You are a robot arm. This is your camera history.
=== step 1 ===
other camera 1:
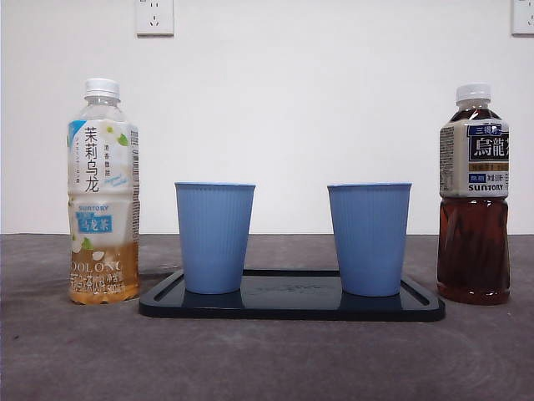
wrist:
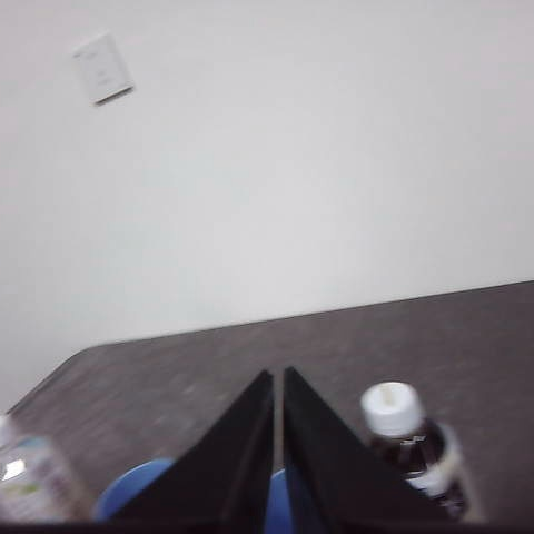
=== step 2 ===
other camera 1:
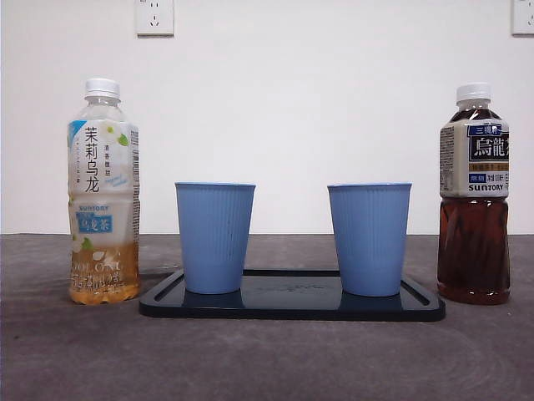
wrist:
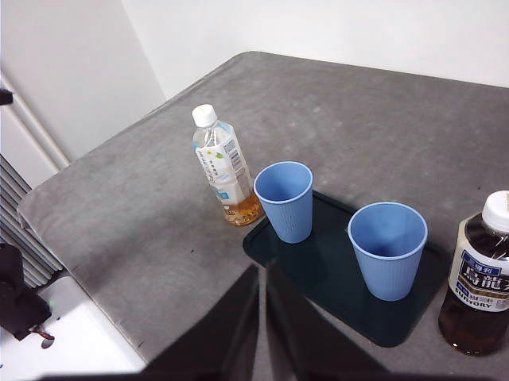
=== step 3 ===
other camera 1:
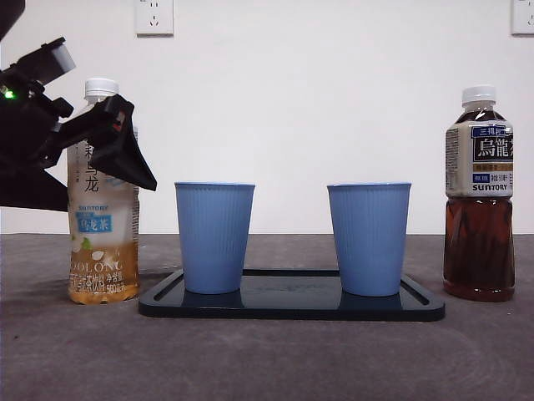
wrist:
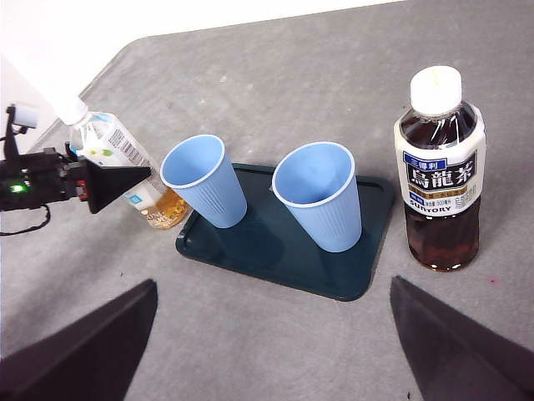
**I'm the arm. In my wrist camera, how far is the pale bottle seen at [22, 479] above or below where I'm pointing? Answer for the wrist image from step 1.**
Moving 26.0 centimeters down aligns it.

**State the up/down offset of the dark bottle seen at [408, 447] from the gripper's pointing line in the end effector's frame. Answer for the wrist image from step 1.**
Jog 13.3 centimeters down.

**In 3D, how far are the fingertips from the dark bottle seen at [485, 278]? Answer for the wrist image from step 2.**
26.6 centimeters.

